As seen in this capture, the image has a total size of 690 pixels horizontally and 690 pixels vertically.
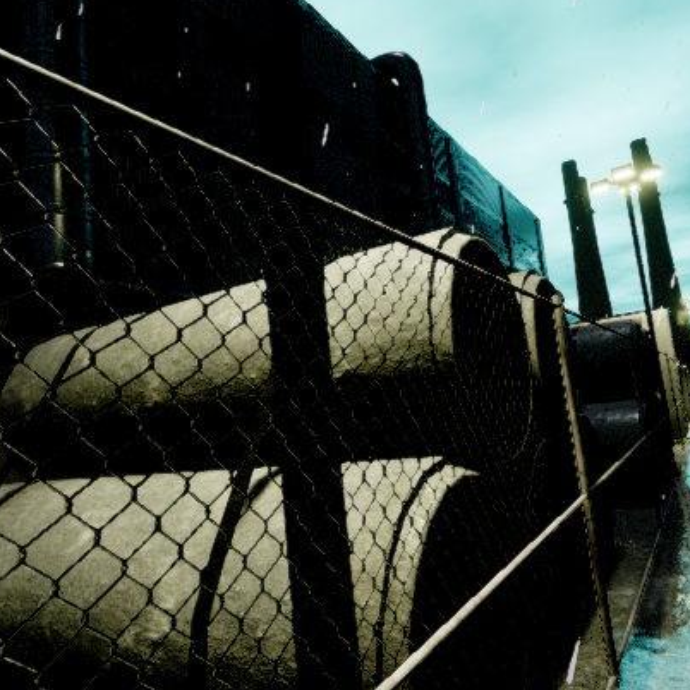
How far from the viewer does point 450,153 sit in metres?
25.9

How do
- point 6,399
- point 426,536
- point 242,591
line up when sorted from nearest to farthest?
point 426,536
point 242,591
point 6,399

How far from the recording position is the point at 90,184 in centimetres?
877

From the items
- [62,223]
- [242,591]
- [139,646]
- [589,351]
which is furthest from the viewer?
[589,351]

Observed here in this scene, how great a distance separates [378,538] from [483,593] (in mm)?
658

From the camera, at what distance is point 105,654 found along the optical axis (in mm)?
3659

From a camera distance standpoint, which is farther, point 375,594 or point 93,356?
point 375,594

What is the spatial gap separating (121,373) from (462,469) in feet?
11.5

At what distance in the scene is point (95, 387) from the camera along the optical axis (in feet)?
18.6

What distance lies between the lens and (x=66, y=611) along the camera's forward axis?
13.1 ft

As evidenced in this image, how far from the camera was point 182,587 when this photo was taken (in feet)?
11.3

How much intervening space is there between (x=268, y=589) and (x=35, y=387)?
4.43m

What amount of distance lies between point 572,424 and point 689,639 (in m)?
2.32

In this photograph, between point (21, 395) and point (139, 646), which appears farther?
point (21, 395)

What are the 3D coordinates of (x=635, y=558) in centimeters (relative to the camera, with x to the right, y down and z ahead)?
(391, 285, 704)

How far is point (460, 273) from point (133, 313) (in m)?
7.62

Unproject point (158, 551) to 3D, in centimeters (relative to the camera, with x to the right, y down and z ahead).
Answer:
(-119, 135, 375)

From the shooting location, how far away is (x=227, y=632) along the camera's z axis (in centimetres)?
313

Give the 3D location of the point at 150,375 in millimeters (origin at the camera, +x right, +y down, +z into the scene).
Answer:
(-1740, 269, 5211)

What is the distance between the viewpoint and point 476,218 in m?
28.6

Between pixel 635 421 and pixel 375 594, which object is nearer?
pixel 375 594

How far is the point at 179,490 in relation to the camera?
4.32 metres

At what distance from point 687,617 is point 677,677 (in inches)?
48.5
